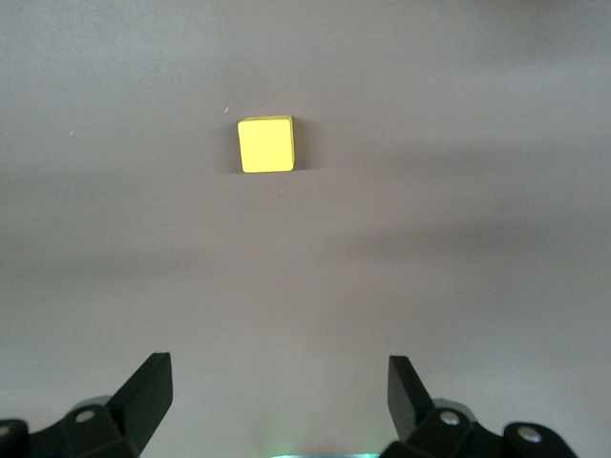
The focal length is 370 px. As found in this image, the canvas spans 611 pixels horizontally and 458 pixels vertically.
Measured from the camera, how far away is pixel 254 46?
367 millimetres

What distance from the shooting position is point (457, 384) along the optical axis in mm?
523

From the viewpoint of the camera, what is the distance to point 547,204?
0.425m

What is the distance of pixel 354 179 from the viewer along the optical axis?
1.366 ft

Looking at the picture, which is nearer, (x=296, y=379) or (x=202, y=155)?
(x=202, y=155)

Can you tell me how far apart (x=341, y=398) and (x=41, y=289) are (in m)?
0.431

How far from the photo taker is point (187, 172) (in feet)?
1.360

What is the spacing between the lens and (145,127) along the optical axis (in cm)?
39.7

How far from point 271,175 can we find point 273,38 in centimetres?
13.8

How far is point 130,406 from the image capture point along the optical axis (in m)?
0.115

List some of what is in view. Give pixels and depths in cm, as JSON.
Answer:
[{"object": "block", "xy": [267, 146], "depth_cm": 35.5}]

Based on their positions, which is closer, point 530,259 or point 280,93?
point 280,93

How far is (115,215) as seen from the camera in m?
0.434

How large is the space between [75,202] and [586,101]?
0.574 meters

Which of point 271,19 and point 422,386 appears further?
point 271,19

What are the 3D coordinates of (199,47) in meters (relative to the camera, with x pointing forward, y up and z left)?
(0.368, 0.184, 0.109)

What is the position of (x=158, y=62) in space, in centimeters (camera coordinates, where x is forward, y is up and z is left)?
(37.3, 17.1, 15.2)

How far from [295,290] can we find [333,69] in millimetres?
262
